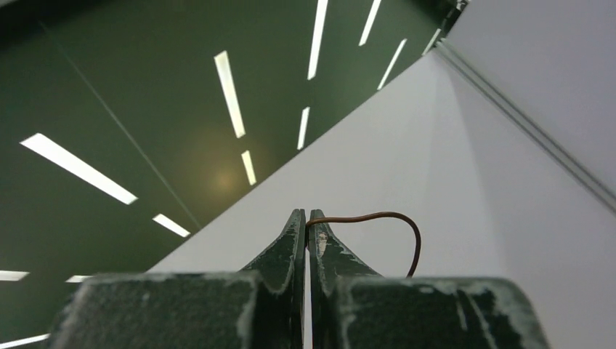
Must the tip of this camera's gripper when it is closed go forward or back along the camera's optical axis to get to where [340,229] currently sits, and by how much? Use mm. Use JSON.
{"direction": "forward", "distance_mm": 572}

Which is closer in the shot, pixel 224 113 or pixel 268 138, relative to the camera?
pixel 224 113

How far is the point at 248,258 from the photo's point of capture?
2.227 ft

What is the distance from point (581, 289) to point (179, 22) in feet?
4.77

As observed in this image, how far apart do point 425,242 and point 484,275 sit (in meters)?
0.15

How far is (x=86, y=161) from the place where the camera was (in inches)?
41.55

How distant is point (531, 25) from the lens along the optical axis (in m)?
0.68

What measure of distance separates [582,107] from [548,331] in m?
0.51

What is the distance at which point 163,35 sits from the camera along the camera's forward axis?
3.682ft

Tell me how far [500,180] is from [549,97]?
22.8cm

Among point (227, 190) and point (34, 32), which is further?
point (227, 190)

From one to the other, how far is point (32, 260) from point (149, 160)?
0.49 m

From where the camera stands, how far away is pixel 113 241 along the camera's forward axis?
46.33 inches

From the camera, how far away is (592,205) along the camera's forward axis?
79.6 cm

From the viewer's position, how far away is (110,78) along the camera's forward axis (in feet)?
3.44

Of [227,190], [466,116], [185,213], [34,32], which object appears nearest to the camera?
[466,116]

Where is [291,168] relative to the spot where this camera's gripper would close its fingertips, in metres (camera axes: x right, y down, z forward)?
(-0.049, -0.035, 0.604)

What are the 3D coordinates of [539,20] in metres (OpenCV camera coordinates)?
(0.483, -0.330, 0.664)

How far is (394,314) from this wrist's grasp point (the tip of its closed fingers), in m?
0.12

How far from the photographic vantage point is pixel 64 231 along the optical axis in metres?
1.08

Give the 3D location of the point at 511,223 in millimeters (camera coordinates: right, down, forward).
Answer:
(486, 118, 762)

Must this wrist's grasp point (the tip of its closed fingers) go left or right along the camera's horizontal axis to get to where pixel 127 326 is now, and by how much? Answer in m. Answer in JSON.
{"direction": "left", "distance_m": 0.016}

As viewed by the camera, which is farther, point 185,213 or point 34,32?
point 185,213

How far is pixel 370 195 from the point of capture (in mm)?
752

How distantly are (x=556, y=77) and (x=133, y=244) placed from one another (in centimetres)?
144.9

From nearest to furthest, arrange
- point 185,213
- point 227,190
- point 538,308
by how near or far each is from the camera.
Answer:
point 538,308 < point 185,213 < point 227,190

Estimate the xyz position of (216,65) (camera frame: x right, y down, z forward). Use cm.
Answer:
(-38.9, -43.9, 125.6)
